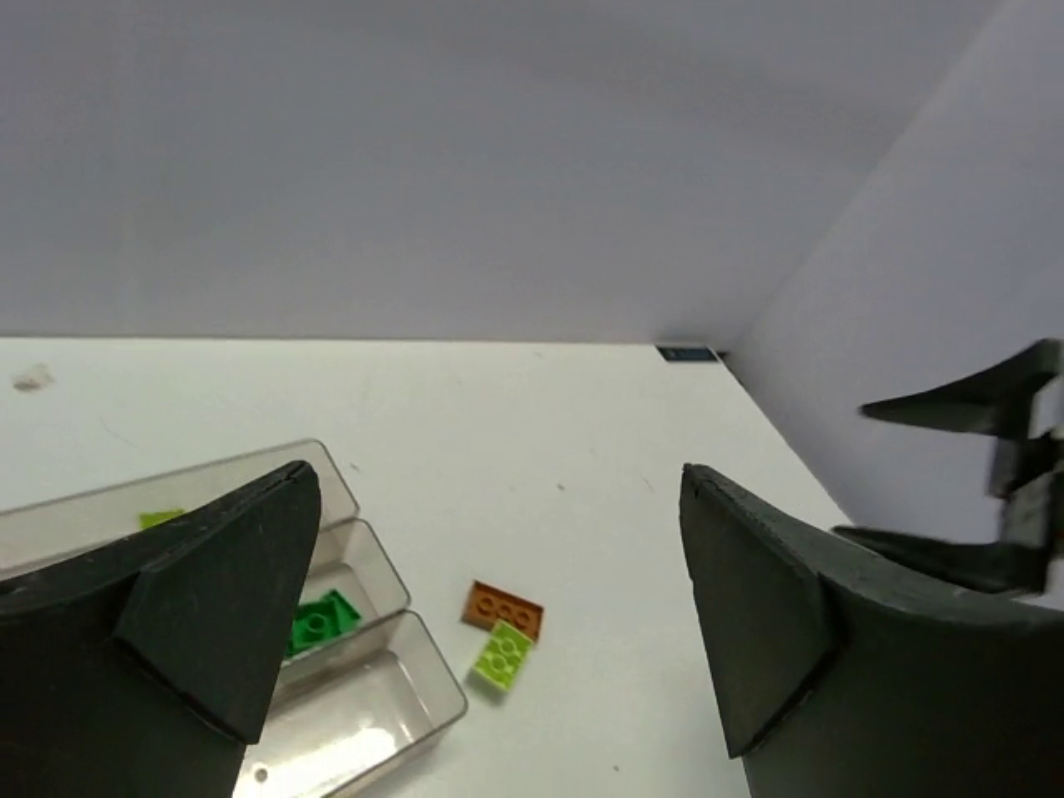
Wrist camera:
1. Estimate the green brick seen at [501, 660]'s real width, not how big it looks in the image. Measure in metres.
That'd be about 0.030 metres.
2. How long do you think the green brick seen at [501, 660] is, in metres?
0.045 metres end to end.
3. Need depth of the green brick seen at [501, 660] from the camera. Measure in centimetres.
The depth is 48.7 centimetres.
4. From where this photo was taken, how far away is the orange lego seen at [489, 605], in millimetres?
Approximately 528 millimetres.
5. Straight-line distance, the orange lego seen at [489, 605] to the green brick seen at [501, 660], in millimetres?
Estimated: 51 millimetres.
